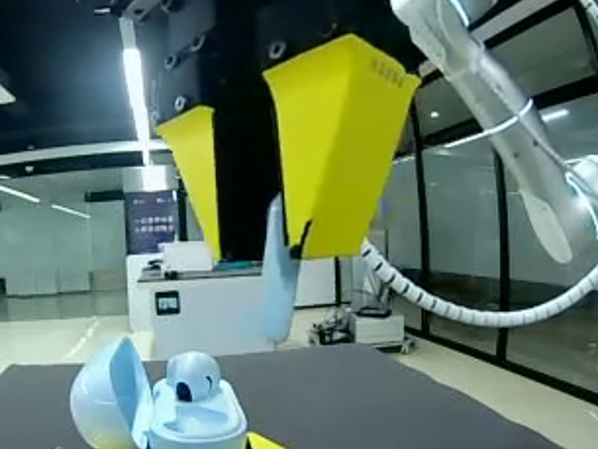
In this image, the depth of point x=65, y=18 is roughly 2268mm.
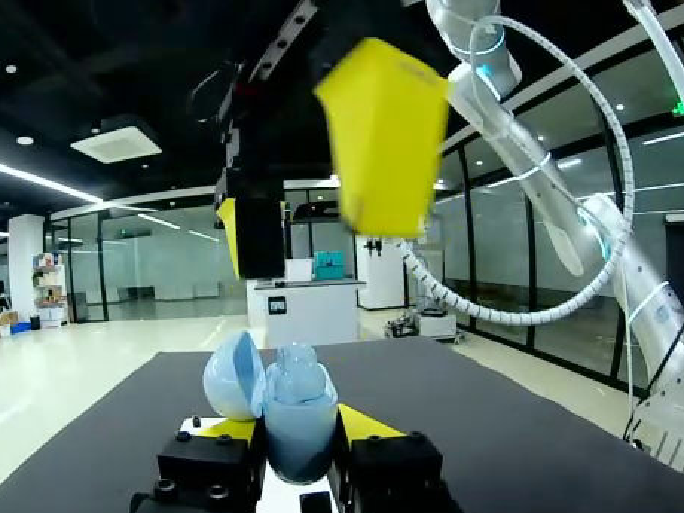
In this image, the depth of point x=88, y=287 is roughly 3952mm.
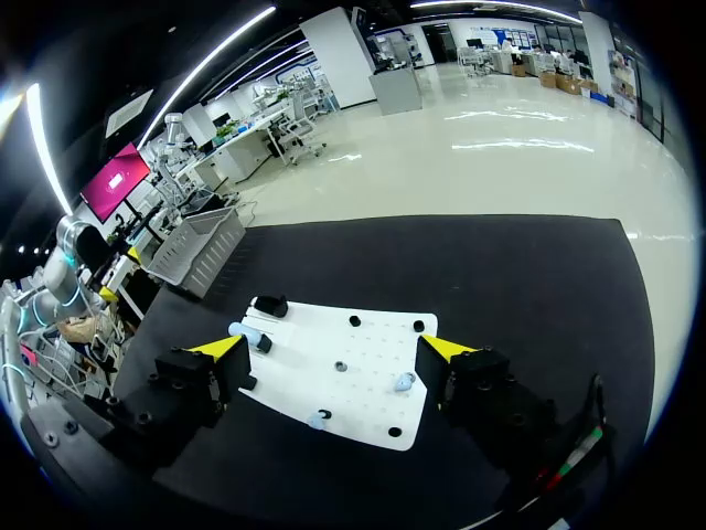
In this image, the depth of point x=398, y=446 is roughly 169mm.
